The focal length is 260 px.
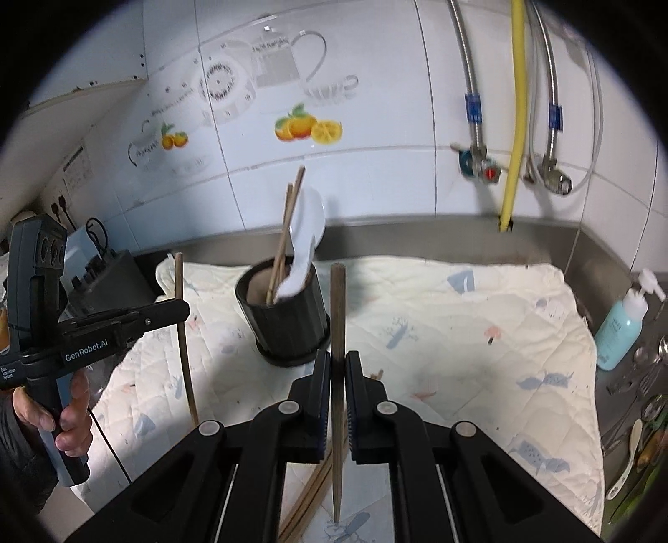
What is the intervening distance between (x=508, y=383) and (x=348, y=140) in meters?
0.389

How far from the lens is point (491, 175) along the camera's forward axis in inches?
10.04

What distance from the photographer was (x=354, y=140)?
323 millimetres

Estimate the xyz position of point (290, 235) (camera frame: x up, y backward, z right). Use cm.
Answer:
(7.1, -33.3, -5.9)

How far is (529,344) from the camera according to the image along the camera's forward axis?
0.904 feet

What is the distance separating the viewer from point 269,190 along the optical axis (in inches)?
15.27

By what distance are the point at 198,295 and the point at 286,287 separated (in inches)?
11.63

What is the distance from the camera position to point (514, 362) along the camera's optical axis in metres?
0.265

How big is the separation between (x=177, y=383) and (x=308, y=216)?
0.315 metres

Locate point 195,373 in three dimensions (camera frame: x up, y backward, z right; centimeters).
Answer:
(-12.9, -33.5, -21.3)

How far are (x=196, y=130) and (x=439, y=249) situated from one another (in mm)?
451

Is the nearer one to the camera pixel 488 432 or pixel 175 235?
pixel 488 432

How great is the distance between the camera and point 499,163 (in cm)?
30.1

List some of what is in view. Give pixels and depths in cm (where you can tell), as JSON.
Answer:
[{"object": "cream quilted cloth", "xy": [480, 326], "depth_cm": 32.2}, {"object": "blue soap bottle", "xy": [621, 326]}, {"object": "yellow hose", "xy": [520, 112], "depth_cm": 21.8}, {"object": "black utensil holder", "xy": [288, 317], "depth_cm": 28.1}]

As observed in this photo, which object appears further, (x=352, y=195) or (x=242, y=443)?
(x=352, y=195)

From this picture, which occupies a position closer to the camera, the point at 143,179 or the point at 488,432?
the point at 488,432

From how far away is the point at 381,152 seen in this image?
1.081 ft

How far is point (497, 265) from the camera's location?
1.206ft
